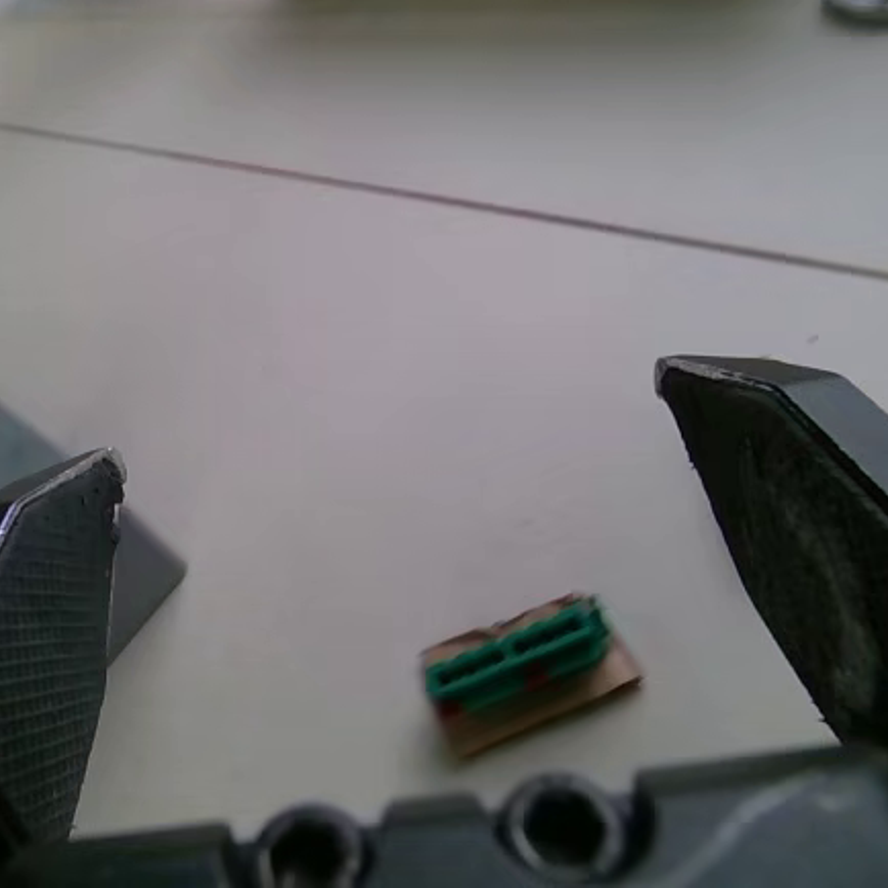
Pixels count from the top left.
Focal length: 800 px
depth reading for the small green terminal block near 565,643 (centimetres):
18.4
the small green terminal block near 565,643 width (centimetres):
1.4
